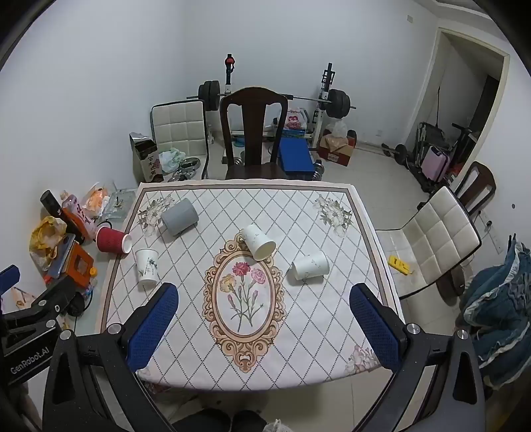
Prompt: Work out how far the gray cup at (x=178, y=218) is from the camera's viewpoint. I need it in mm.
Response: Approximately 579 mm.

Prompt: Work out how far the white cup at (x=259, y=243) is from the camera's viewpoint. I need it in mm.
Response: Approximately 547 mm.

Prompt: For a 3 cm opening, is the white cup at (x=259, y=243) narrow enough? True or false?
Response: False.

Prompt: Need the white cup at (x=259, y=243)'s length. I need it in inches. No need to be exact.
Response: Approximately 4 in.

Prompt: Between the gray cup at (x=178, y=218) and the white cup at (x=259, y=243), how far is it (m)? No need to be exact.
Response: Approximately 0.26 m.

